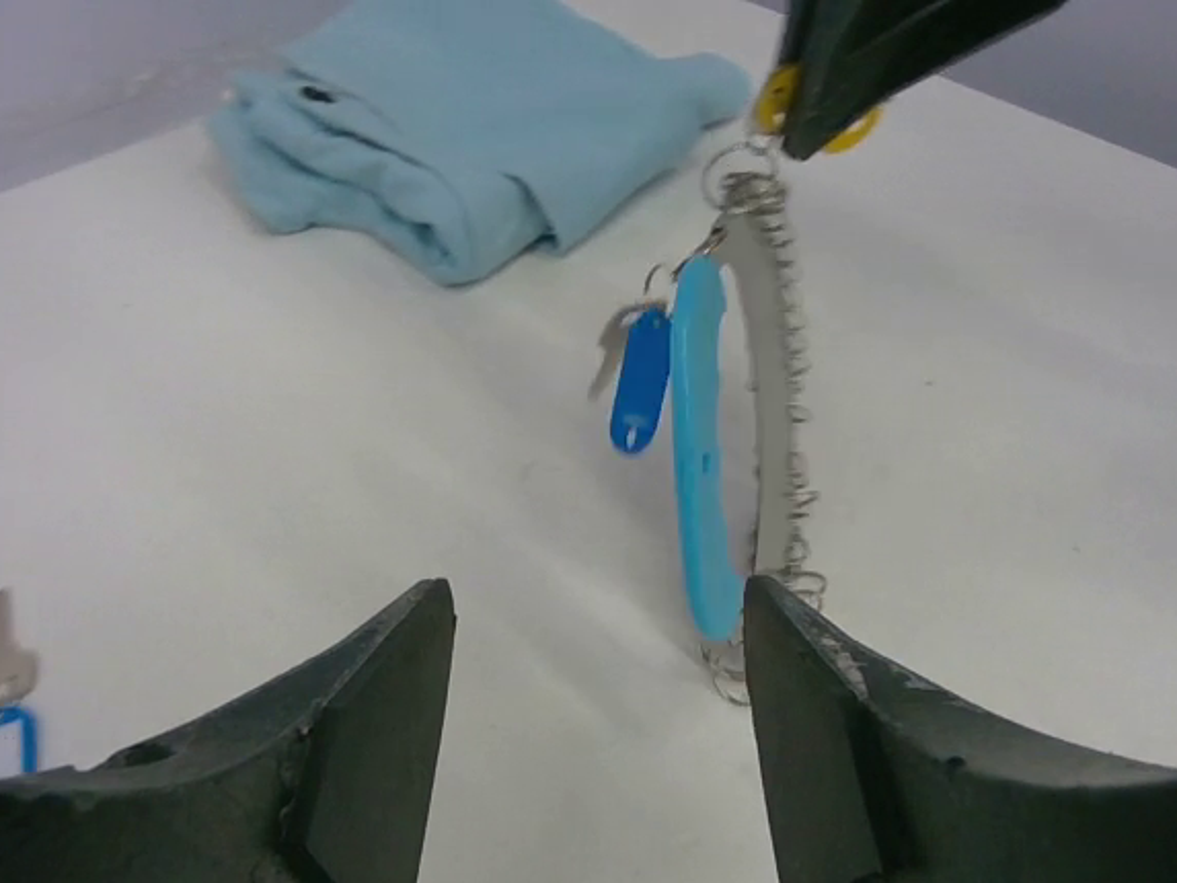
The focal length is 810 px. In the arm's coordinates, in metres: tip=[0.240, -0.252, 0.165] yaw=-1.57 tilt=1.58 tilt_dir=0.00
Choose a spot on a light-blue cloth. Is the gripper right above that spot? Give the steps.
Light-blue cloth: at (469, 132)
Spot straight below the gripper: (595, 844)
Gap right in the picture ≈ -0.079 m
Gap up in the picture ≈ 0.389 m
Picture right, in the arm's axes = (cos(yaw), sin(yaw)) = (cos(-1.57), sin(-1.57)) = (0.001, -1.000)
Picture up, in the arm's axes = (-sin(yaw), cos(yaw)) = (1.000, 0.001)
Move = gap right * picture right + gap up * picture up = -0.079 * (0.001, -1.000) + 0.389 * (1.000, 0.001) = (0.389, 0.079) m
New position = tip + move = (0.240, -0.252) + (0.389, 0.079) = (0.629, -0.173) m
Length of the move = sqrt(0.389^2 + 0.079^2) = 0.397 m
Lined up (within 0.02 m)? 0.397 >= 0.02, so no
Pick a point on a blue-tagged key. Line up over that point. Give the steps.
Blue-tagged key: at (643, 380)
Spot straight below the gripper: (595, 844)
Gap right in the picture ≈ 0.014 m
Gap up in the picture ≈ 0.108 m
Picture right, in the arm's axes = (cos(yaw), sin(yaw)) = (cos(-1.57), sin(-1.57)) = (0.001, -1.000)
Picture up, in the arm's axes = (-sin(yaw), cos(yaw)) = (1.000, 0.001)
Move = gap right * picture right + gap up * picture up = 0.014 * (0.001, -1.000) + 0.108 * (1.000, 0.001) = (0.108, -0.014) m
New position = tip + move = (0.240, -0.252) + (0.108, -0.014) = (0.348, -0.266) m
Length of the move = sqrt(0.108^2 + (-0.014)^2) = 0.109 m
Lined up before moving (within 0.02 m)? 0.109 >= 0.02, so no
